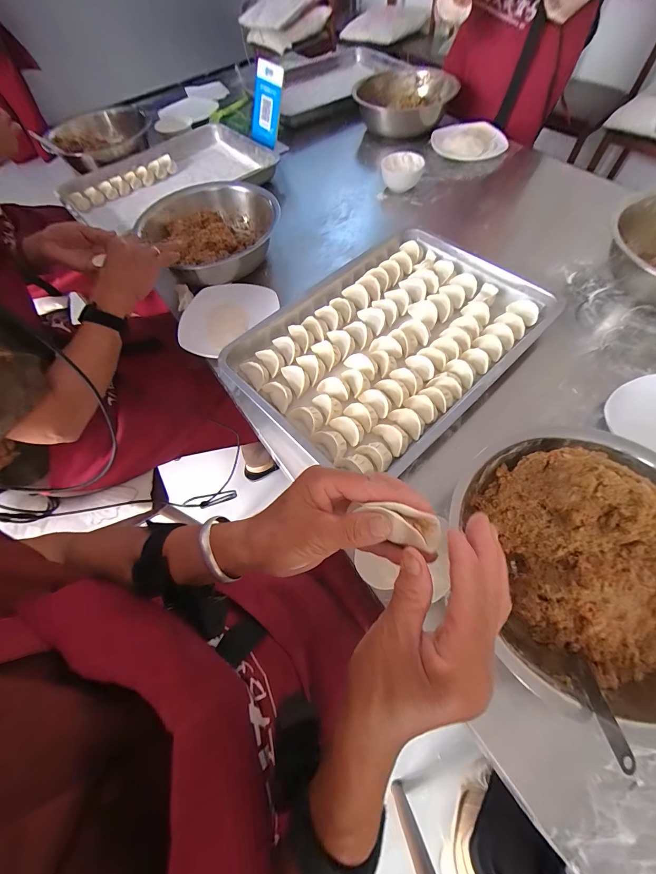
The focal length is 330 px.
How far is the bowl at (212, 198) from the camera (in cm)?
71.3
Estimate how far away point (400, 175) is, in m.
0.789
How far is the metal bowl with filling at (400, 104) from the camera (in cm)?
94.1
